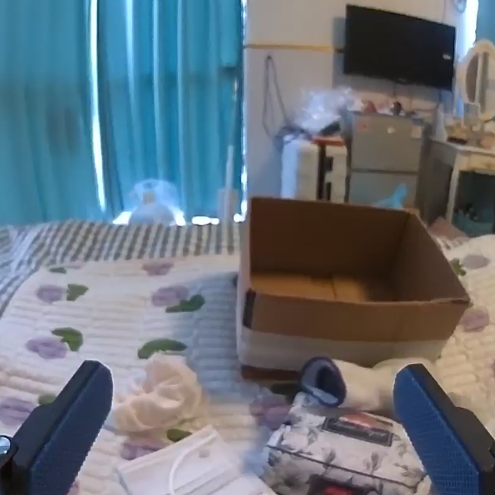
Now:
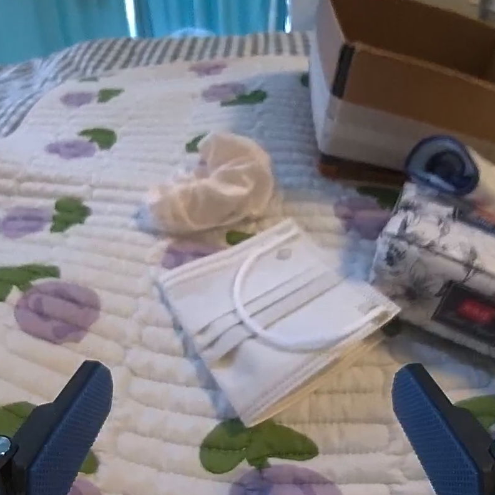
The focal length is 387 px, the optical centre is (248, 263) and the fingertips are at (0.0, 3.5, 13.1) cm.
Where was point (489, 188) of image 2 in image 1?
[359, 395]
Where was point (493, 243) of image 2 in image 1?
[352, 443]
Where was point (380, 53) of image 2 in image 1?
[278, 293]
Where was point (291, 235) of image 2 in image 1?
[210, 439]
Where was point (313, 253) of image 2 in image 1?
[225, 452]
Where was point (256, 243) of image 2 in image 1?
[186, 444]
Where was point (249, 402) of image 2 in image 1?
out of view
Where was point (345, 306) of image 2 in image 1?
[240, 493]
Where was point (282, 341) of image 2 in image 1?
out of view
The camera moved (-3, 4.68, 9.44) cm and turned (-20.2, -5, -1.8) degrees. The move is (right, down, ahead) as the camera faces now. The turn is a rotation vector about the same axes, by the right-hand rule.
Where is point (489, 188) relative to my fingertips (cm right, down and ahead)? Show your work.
In image 1: (359, 395)
Lens distortion: too large to triangulate
Depth ≈ 18.3 cm
Right of the camera ≈ 13.5 cm
Down from the camera ≈ -4.2 cm
From the fingertips = (right, down, depth) - fingertips = (13.5, -4.2, 18.3) - (0.0, 3.5, 13.1) = (13.5, -7.7, 5.2) cm
Would the fingertips close on that exact spot? no
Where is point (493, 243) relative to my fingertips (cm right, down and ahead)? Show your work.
In image 1: (352, 443)
Lens distortion: too large to triangulate
Depth ≈ 16.0 cm
Right of the camera ≈ 11.9 cm
Down from the camera ≈ -0.9 cm
From the fingertips = (right, down, depth) - fingertips = (11.9, -0.9, 16.0) - (0.0, 3.5, 13.1) = (11.9, -4.4, 2.9) cm
Would the fingertips close on that exact spot? no
